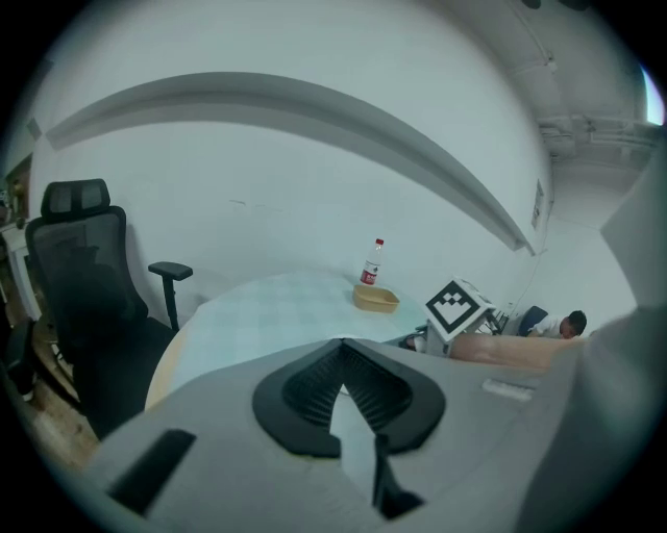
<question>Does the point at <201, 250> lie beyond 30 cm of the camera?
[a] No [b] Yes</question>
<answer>b</answer>
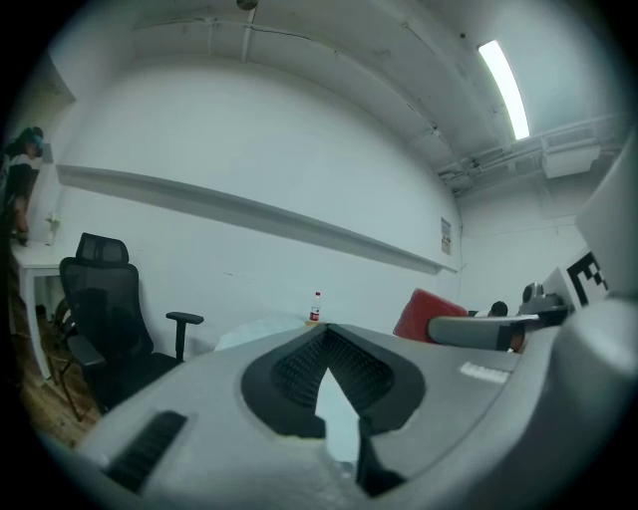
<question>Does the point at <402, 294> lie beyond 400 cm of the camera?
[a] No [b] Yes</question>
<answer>a</answer>
